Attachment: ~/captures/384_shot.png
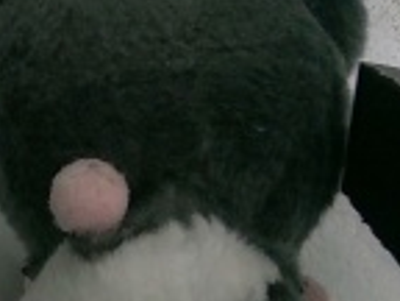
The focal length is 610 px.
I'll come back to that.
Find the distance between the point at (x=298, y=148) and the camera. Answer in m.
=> Around 0.090 m.
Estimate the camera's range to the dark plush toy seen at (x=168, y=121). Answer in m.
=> Looks like 0.081 m.
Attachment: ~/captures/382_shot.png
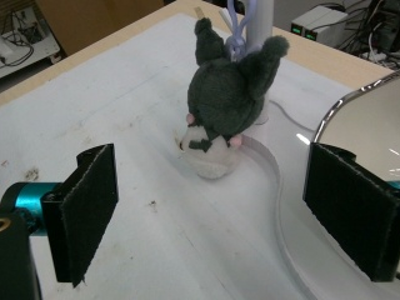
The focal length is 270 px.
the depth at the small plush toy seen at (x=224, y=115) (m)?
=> Somewhere near 0.208 m.
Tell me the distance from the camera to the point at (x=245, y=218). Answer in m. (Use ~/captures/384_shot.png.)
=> 0.085 m.
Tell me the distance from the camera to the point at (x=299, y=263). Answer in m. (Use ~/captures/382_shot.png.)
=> 0.192 m, roughly.
